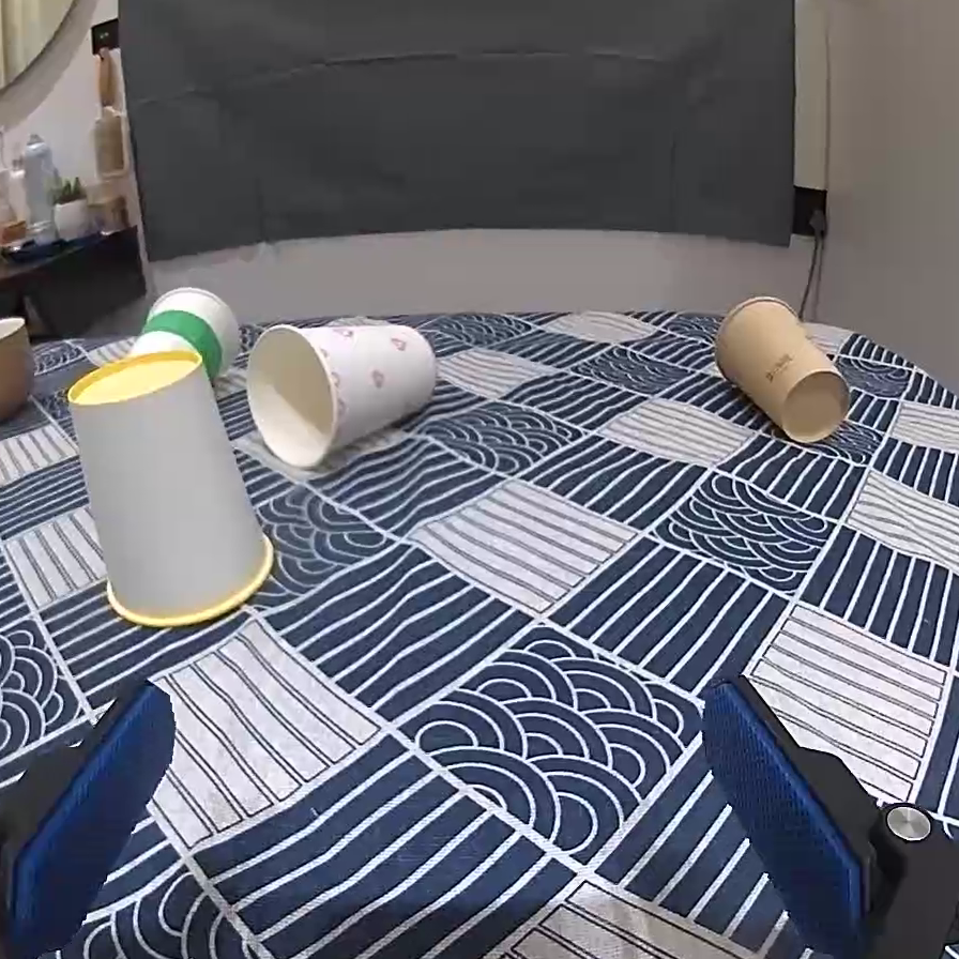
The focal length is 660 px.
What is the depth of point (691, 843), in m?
0.153
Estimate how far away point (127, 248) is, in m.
1.048
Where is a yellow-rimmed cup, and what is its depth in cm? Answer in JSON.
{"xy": [184, 544], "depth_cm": 23.3}
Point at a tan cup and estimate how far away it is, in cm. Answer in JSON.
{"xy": [766, 350], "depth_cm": 35.8}
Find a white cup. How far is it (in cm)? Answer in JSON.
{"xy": [321, 389], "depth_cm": 33.3}
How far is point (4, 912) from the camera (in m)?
0.053
